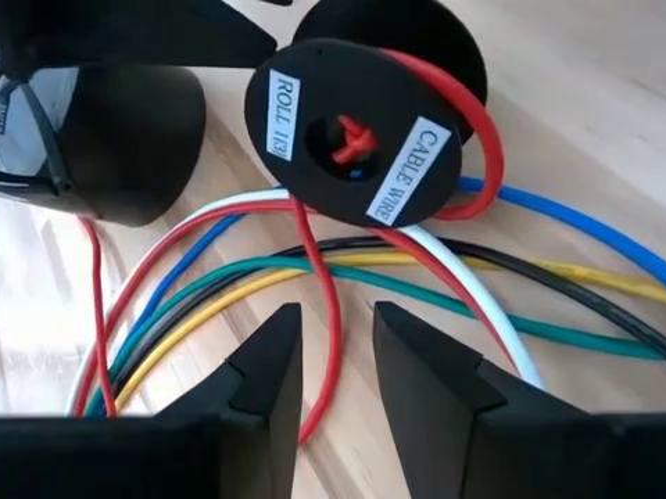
The picture puts pixel (82, 162) at a depth of 0.191 metres.
The camera sees pixel (67, 380) at a depth of 0.277 metres.
distance from pixel (602, 473) to pixel (290, 401) is roughly 0.051 metres
The camera is separated from pixel (602, 473) by 0.042 metres.
The scene depth at pixel (214, 383) is 0.065 metres.
The estimated depth of pixel (194, 372) from the camera is 0.216 metres.
The distance separating pixel (67, 380) and pixel (194, 372) is roughly 0.123 metres.
